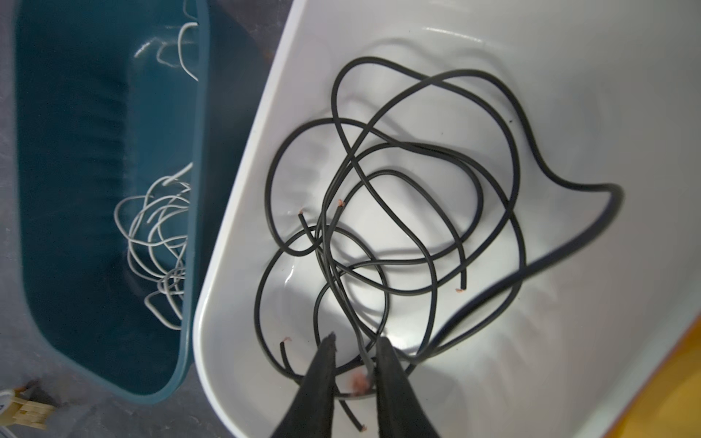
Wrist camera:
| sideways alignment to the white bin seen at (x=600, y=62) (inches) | right 4.3 |
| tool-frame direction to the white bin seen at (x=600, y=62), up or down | up |
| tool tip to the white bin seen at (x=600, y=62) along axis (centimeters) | 6.0 |
